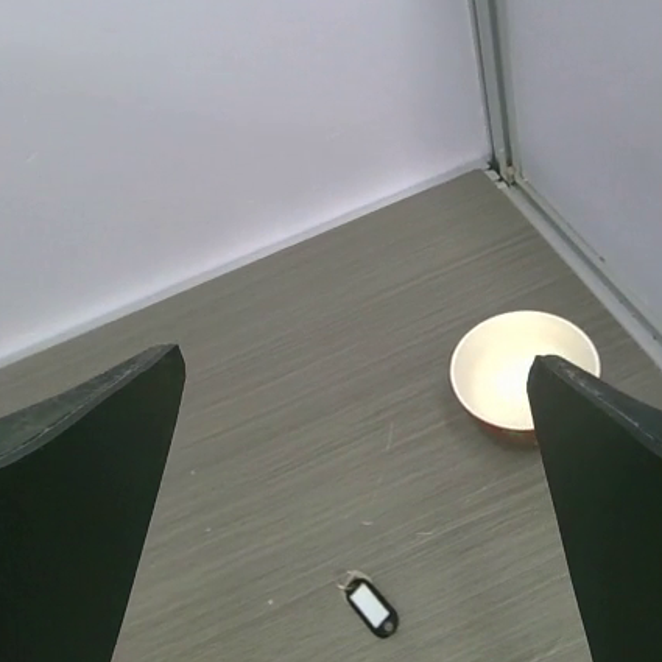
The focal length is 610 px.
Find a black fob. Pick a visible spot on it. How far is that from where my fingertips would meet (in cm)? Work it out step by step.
Where the fingertips would meet: at (350, 369), depth ≈ 14.9 cm
Black fob: at (369, 608), depth ≈ 44.4 cm
Forward = object depth − fingertip depth = 44.4 − 14.9 = 29.5 cm
Right of the fingertips ≈ 0.8 cm
Down from the fingertips ≈ 21.1 cm
Distance = √(forward² + right² + down²) = √(29.5² + 0.8² + 21.1²) = 36.3 cm
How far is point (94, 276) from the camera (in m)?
0.750
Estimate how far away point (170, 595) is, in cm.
49.3
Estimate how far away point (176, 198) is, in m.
0.718
